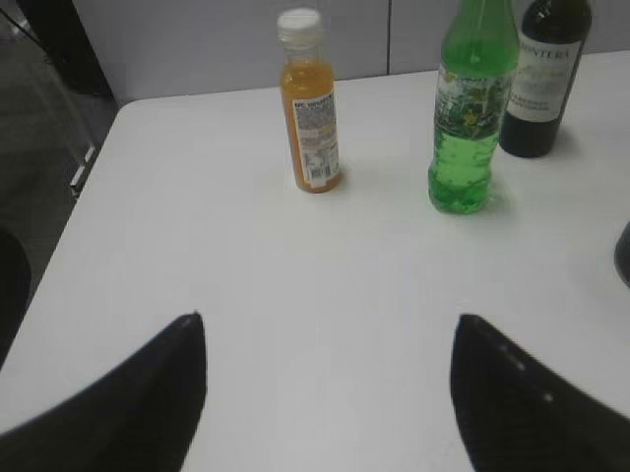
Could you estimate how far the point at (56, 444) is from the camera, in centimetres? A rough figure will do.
7 centimetres

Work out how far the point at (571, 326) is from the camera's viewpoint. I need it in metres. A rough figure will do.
0.38 metres

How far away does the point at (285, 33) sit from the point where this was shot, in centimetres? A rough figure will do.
41 centimetres

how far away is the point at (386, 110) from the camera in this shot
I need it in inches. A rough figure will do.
25 inches

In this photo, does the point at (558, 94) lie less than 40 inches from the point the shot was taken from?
Yes

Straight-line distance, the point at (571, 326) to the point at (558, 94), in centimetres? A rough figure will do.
23 centimetres

